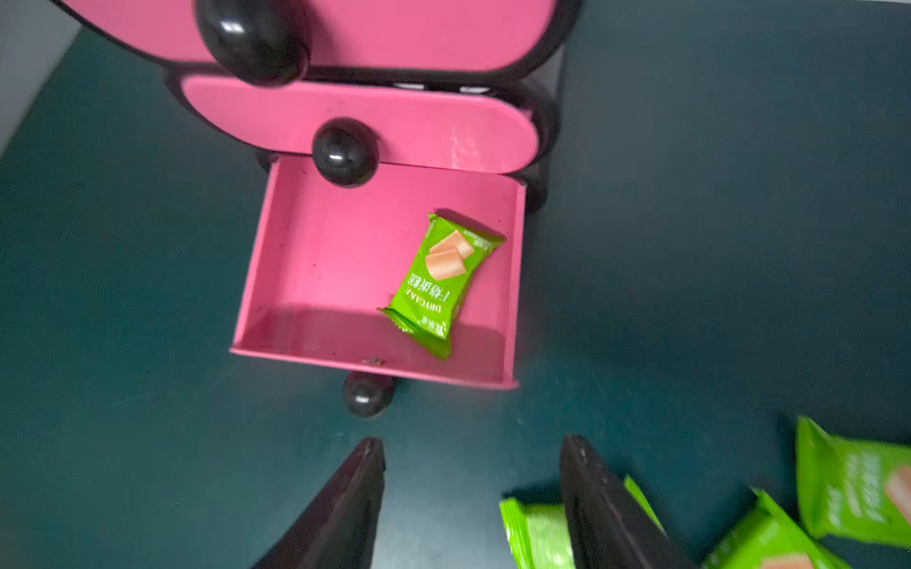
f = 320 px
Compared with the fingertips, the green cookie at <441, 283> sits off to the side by 1.7 centimetres left.
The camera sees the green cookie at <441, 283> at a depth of 21.2 centimetres.
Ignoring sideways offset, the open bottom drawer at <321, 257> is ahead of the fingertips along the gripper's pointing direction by 15.9 centimetres.
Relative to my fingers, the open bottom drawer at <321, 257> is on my left.
